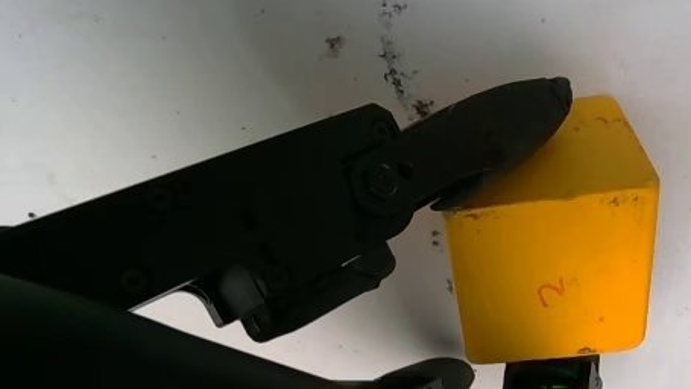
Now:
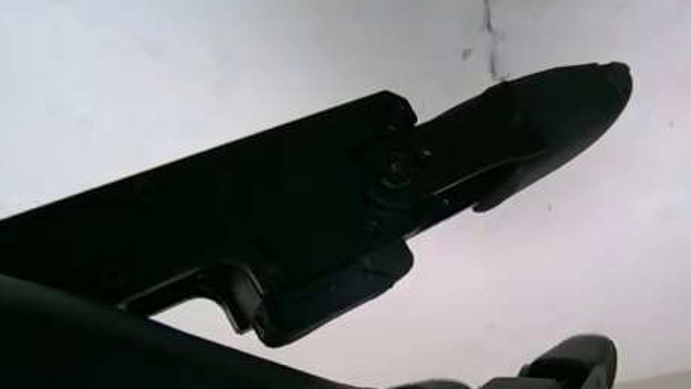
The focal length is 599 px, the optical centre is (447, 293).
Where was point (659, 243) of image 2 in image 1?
out of view
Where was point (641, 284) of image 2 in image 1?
out of view
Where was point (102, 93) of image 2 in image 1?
out of view
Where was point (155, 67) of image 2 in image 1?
out of view
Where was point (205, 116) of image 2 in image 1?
out of view
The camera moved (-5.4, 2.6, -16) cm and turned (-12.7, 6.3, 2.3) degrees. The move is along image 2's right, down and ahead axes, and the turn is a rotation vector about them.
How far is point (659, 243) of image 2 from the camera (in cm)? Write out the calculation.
Match in image 1: out of view, so can't triangulate
Depth by eye ~ 48.0 cm
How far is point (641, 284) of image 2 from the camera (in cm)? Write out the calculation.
Match in image 1: out of view, so can't triangulate
Depth by eye ~ 54.1 cm
